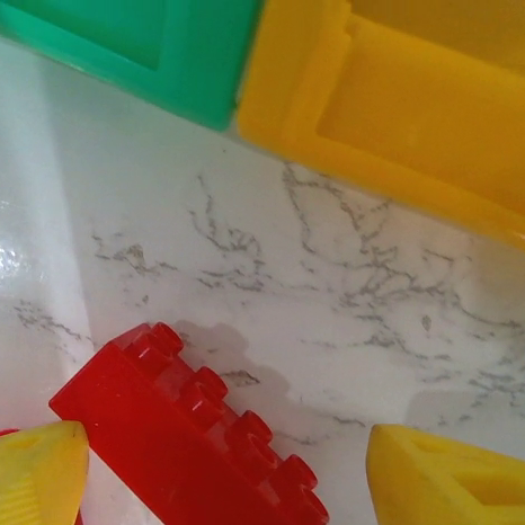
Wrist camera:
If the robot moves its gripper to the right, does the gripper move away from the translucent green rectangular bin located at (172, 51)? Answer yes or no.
Yes
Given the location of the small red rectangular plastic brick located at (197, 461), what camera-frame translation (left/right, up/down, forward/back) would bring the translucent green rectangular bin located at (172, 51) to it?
0.2 inches to the right / 3.1 inches down / 0.4 inches forward
